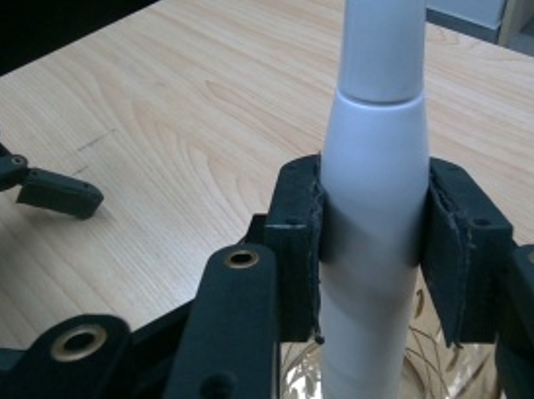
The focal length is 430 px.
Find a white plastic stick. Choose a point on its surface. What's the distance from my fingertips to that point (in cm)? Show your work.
Where the fingertips would meet: pixel (365, 188), depth: about 11.2 cm
White plastic stick: pixel (374, 159), depth: about 8.2 cm
Ahead = object depth - fingertip depth = 8.2 - 11.2 = -3.0 cm
Right of the fingertips: about -0.1 cm
Down from the fingertips: about -0.7 cm
Straight-line distance = sqrt(ahead^2 + right^2 + down^2) = sqrt((-3.0)^2 + (-0.1)^2 + (-0.7)^2) = 3.1 cm
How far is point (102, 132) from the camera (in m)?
0.312
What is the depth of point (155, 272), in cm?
23.2
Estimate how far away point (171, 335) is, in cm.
6.6
